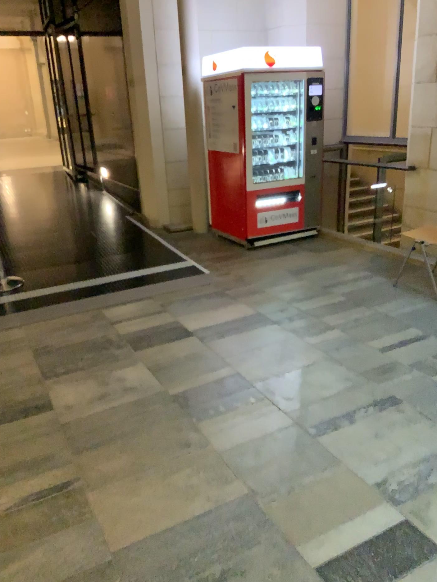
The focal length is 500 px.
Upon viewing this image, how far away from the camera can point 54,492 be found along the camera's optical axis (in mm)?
2154

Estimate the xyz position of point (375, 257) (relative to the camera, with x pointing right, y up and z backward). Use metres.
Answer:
(1.56, 0.33, -4.93)

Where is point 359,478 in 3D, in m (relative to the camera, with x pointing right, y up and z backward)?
(0.60, -0.80, -2.14)

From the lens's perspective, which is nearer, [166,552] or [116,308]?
[166,552]

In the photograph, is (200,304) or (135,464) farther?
(200,304)

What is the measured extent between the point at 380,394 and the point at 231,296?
1760mm

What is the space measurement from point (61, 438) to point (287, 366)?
137cm

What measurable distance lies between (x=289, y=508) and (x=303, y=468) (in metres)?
0.24

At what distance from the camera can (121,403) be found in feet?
9.14

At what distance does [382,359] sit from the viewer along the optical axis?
309cm

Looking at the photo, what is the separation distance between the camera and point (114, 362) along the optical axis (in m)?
3.26

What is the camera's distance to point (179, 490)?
213 cm

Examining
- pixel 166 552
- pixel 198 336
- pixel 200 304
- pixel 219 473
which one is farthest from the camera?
pixel 200 304

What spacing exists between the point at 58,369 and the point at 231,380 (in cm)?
113

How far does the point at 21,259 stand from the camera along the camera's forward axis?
4.94 m

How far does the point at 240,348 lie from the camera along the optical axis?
335 centimetres

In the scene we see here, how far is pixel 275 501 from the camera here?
2040 millimetres

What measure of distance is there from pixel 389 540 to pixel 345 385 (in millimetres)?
1077

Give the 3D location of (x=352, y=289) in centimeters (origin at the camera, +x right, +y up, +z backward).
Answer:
(113, 1, -421)

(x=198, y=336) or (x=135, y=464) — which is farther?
(x=198, y=336)

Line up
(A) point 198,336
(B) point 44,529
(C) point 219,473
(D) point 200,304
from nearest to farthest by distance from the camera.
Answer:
(B) point 44,529, (C) point 219,473, (A) point 198,336, (D) point 200,304

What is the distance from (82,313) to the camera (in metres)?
4.07

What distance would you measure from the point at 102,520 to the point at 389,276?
130 inches
